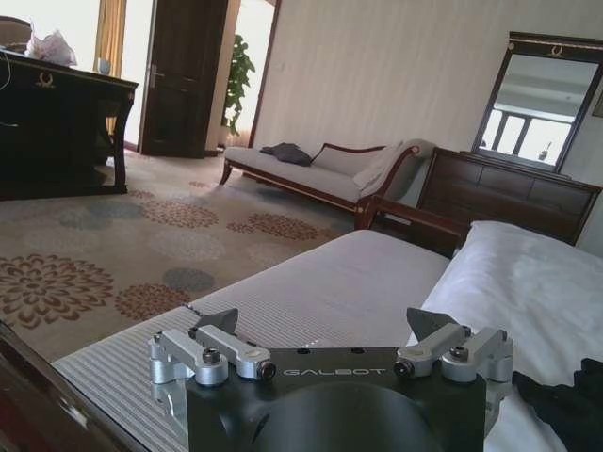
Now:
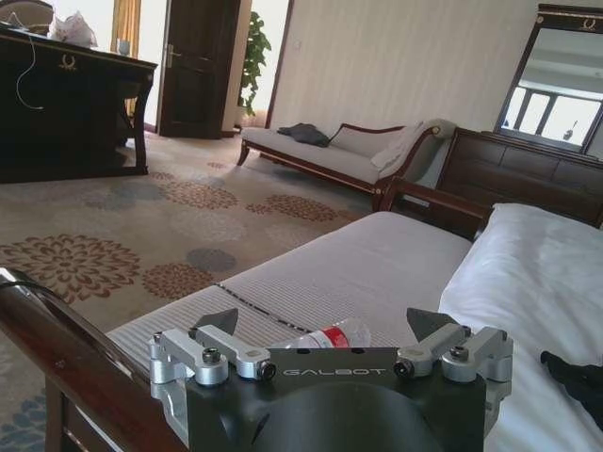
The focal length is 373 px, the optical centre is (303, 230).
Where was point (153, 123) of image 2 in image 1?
[135, 142]
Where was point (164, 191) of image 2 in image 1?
[143, 210]
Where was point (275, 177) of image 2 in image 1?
[257, 196]
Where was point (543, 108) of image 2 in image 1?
[519, 130]
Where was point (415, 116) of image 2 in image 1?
[396, 136]
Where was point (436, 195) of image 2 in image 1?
[416, 213]
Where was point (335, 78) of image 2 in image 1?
[317, 99]
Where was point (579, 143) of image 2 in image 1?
[553, 163]
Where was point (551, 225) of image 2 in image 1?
[527, 242]
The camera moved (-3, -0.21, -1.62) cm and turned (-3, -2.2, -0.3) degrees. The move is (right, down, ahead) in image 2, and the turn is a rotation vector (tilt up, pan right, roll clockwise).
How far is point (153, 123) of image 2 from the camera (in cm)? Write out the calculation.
Same point in image 1: (135, 142)
Lens distortion: small
Corrected for the turn = (135, 142) rotated by (3, 2.2, 0.3) degrees = (150, 122)
Parallax in x = 150 - 153 = -3 px, too small to triangulate
Depth by eye ≈ 419.9 cm
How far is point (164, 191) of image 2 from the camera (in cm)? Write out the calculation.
Same point in image 1: (143, 210)
Lens distortion: small
Corrected for the turn = (143, 210) rotated by (3, 2.2, 0.3) degrees = (159, 190)
Parallax in x = 159 - 164 = -5 px, too small to triangulate
Depth by eye ≈ 254.3 cm
